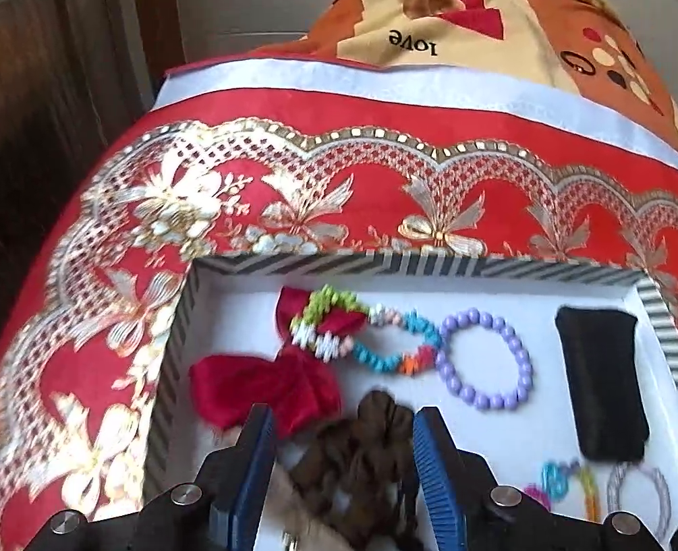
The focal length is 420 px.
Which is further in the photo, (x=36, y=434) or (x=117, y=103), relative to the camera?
(x=117, y=103)

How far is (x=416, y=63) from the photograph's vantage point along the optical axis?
0.38 m

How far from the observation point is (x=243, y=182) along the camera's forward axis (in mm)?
324

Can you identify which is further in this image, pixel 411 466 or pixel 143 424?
pixel 143 424

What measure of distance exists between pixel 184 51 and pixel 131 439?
692 mm

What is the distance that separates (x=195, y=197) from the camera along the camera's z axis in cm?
32.2

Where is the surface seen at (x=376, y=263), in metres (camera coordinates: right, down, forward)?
(0.023, -0.007, 0.251)

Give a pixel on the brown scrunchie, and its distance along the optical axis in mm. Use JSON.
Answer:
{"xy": [362, 473], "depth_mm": 178}

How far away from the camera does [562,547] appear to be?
2.35 inches

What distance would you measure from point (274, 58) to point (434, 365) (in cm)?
31.8

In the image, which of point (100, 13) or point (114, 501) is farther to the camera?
point (100, 13)

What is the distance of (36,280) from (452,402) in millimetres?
316

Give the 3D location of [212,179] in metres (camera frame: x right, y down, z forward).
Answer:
(-0.104, -0.081, 0.328)

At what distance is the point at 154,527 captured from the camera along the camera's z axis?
61 millimetres

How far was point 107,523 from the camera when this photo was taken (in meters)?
0.07

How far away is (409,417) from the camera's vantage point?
19.8 centimetres

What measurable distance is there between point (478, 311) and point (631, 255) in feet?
0.65

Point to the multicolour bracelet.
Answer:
(349,331)

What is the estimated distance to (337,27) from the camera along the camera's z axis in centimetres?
43.1
